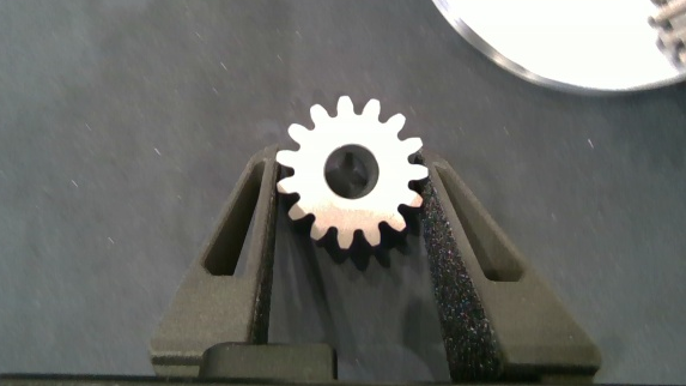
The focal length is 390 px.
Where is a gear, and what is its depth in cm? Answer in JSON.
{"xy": [350, 137], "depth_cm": 11.1}
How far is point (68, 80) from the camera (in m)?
0.130
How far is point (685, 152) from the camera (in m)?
0.139
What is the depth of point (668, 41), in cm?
12.7
